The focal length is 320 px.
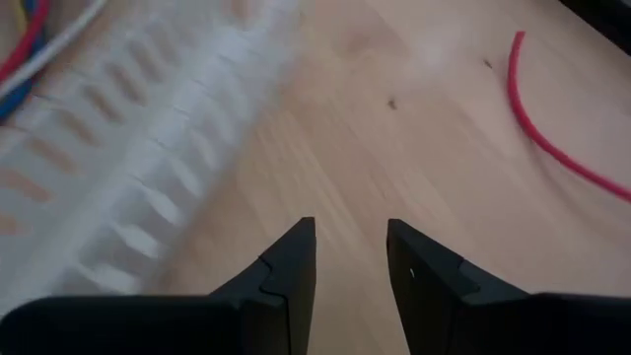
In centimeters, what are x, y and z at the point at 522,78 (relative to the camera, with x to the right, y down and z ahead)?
(12.5, -6.1, 19.3)

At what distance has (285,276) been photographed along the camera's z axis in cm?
6.6

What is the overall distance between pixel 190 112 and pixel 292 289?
5.18 inches

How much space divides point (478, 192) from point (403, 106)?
0.201 feet

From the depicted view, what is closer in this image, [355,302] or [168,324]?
[168,324]

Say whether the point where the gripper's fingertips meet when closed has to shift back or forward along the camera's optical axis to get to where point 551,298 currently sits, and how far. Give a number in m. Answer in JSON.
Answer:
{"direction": "back", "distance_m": 0.070}

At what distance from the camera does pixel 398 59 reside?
19.6 centimetres

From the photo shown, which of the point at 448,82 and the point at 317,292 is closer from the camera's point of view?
the point at 317,292

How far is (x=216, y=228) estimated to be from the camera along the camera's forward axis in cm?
14.4

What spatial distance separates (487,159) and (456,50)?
3.16 inches

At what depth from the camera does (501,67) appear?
19.7cm

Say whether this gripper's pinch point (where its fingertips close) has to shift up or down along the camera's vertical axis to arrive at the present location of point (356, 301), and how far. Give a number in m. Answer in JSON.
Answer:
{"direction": "down", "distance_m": 0.032}

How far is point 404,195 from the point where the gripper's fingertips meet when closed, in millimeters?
56

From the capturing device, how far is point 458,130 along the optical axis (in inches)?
6.82

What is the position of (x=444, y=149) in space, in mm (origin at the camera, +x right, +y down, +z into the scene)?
(66, -15, 167)

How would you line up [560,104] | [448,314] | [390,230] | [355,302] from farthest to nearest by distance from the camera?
[560,104]
[355,302]
[390,230]
[448,314]

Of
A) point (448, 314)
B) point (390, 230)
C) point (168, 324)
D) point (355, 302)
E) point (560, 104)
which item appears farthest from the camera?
point (560, 104)

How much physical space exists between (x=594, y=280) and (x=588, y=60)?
146 millimetres

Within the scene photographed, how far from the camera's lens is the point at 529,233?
0.15 meters

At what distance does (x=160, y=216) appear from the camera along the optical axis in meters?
0.14

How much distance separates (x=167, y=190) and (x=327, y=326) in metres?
0.09

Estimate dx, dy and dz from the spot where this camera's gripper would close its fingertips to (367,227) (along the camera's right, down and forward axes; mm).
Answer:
(12, 4, 38)

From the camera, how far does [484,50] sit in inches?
8.02

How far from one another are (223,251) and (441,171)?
4.40 inches

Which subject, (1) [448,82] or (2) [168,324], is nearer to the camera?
(2) [168,324]

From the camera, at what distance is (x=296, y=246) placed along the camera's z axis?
3.22 inches

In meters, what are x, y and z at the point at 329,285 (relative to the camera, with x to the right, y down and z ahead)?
(0.005, 0.045, 0.135)
